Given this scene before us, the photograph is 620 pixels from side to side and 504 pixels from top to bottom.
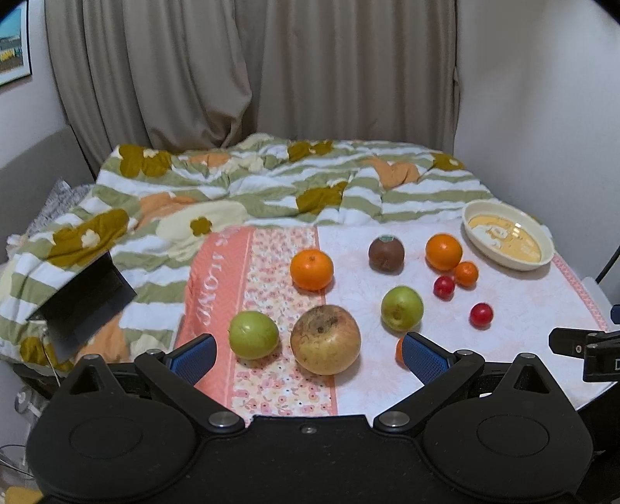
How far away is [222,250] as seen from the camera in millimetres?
449

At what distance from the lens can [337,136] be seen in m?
1.484

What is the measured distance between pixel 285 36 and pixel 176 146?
2.594 feet

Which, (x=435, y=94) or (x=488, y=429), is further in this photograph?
(x=435, y=94)

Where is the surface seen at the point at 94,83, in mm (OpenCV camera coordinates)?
(-1122, -971, 948)

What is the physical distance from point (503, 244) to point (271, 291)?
0.421 meters

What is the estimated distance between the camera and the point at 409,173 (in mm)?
1039

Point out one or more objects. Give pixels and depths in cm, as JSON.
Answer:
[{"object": "kiwi", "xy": [386, 255], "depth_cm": 39.5}, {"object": "large yellow apple", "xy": [325, 339], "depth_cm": 26.6}, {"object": "green apple", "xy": [254, 333], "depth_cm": 29.2}]

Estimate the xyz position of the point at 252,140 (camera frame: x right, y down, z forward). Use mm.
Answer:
(-282, -639, 1309)

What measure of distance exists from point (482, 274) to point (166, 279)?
2.331 feet

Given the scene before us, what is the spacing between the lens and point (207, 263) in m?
0.423

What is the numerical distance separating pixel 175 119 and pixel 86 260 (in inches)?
33.69

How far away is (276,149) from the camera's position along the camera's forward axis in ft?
3.916

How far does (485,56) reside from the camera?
0.869m

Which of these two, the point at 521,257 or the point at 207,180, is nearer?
the point at 521,257

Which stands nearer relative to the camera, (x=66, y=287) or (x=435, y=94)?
(x=66, y=287)

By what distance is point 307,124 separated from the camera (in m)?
1.436

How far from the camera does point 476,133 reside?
3.767 feet
